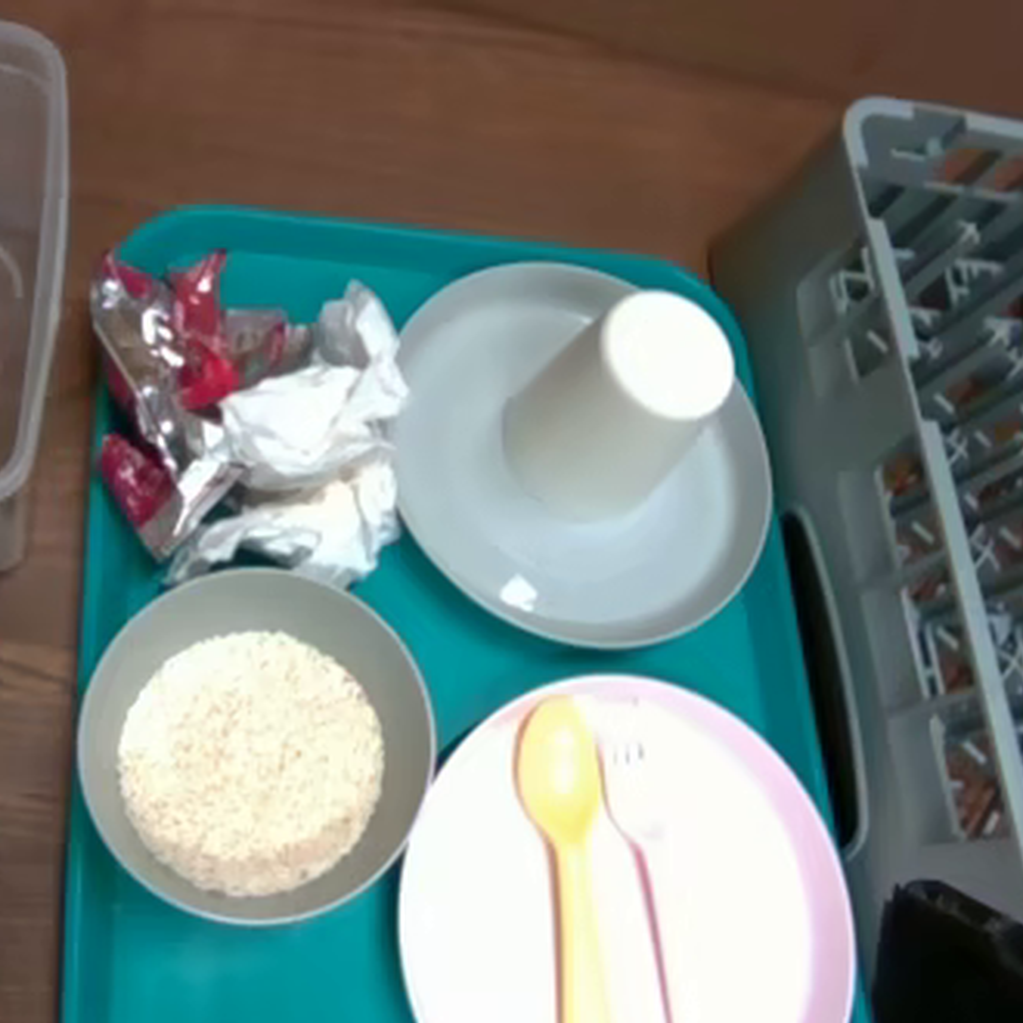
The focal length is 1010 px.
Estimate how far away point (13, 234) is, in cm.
43.0
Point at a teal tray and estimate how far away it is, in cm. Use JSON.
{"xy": [230, 1021], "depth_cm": 35.0}
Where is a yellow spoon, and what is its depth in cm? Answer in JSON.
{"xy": [556, 739], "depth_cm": 40.3}
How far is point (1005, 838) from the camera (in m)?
0.351
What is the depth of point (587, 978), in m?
0.383
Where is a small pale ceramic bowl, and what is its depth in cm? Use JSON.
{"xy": [230, 602], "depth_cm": 37.0}
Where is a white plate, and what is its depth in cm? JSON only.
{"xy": [618, 584], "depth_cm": 44.4}
